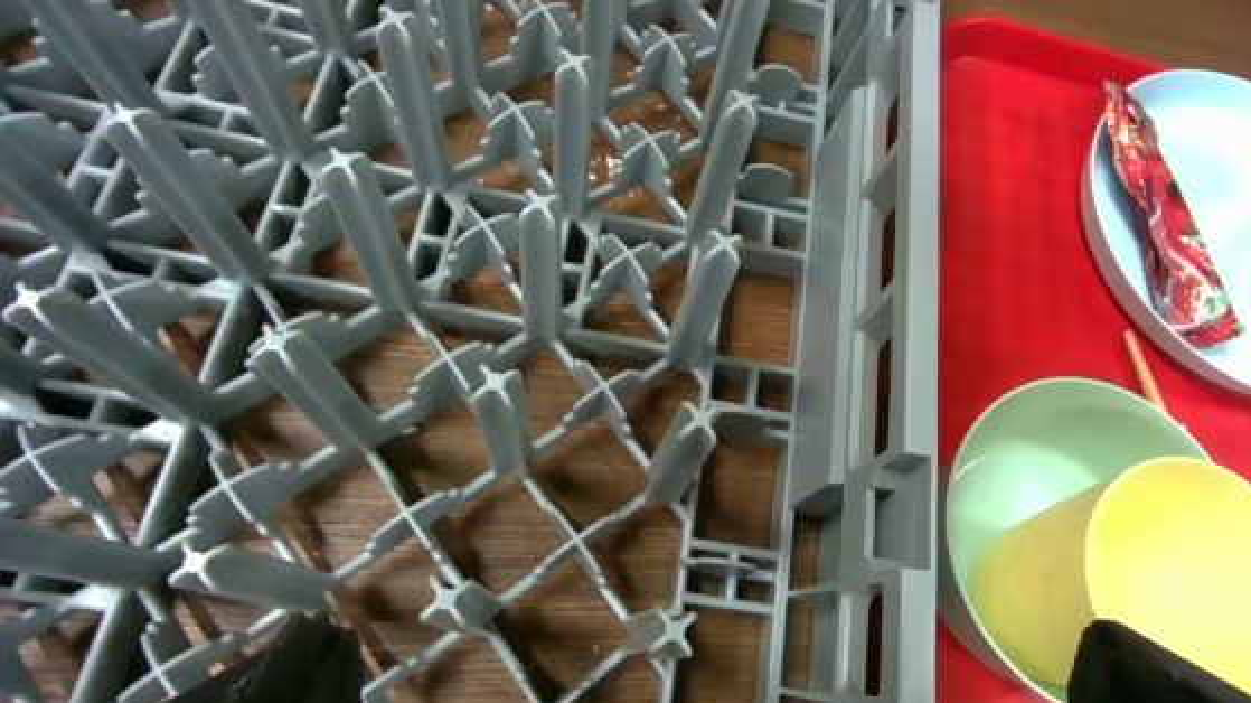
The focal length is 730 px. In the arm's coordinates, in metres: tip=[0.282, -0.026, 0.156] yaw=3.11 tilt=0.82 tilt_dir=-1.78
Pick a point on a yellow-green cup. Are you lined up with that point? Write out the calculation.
Yellow-green cup: pixel (1167, 551)
Spot straight below the gripper: (623, 666)
Offset right in the picture ≈ 0.170 m
Offset up in the picture ≈ 0.035 m
Picture right, in the arm's axes = (cos(yaw), sin(yaw)) = (cos(3.11), sin(3.11)) = (-1.000, 0.032)
Picture up, in the arm's axes = (-sin(yaw), cos(yaw)) = (-0.032, -1.000)
Move = offset right × picture right + offset up × picture up = 0.170 × (-1.000, 0.032) + 0.035 × (-0.032, -1.000) = (-0.171, -0.030) m
New position = tip + move = (0.282, -0.026) + (-0.171, -0.030) = (0.111, -0.056) m
Length of the move = √((-0.171)² + (-0.030)²) = 0.174 m
Lined up (within 0.02 m)? 0.174 ≥ 0.02, so no
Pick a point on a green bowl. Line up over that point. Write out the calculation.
Green bowl: pixel (1070, 428)
Spot straight below the gripper: (623, 666)
Offset right in the picture ≈ 0.172 m
Offset up in the picture ≈ 0.090 m
Picture right, in the arm's axes = (cos(yaw), sin(yaw)) = (cos(3.11), sin(3.11)) = (-1.000, 0.032)
Picture up, in the arm's axes = (-sin(yaw), cos(yaw)) = (-0.032, -1.000)
Move = offset right × picture right + offset up × picture up = 0.172 × (-1.000, 0.032) + 0.090 × (-0.032, -1.000) = (-0.175, -0.084) m
New position = tip + move = (0.282, -0.026) + (-0.175, -0.084) = (0.107, -0.110) m
Length of the move = √((-0.175)² + (-0.084)²) = 0.194 m
Lined up already (within 0.02 m)? 0.194 ≥ 0.02, so no
